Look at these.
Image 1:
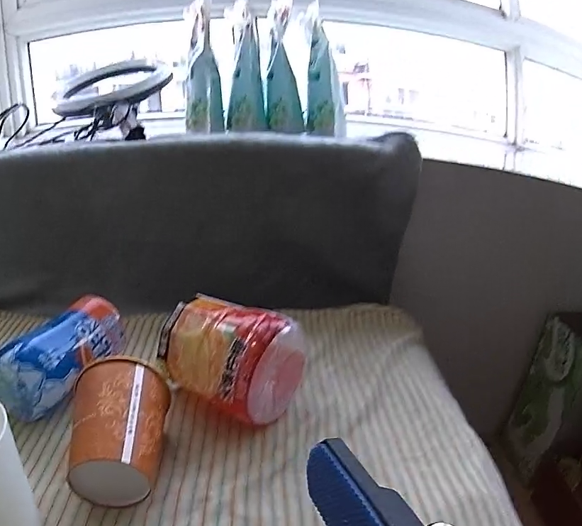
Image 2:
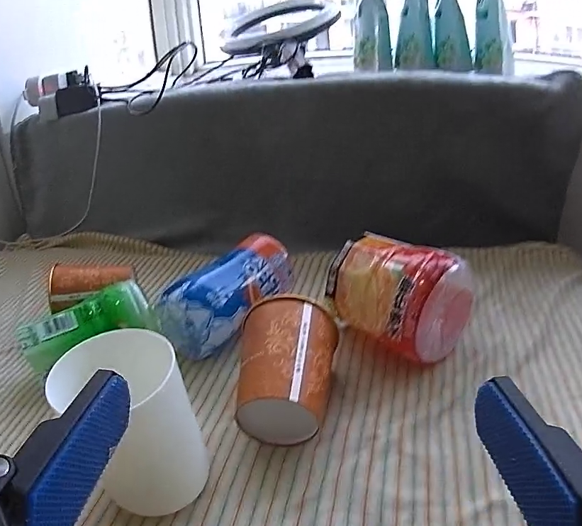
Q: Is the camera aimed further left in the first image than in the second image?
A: no
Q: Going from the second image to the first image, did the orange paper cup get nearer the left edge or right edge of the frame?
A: left edge
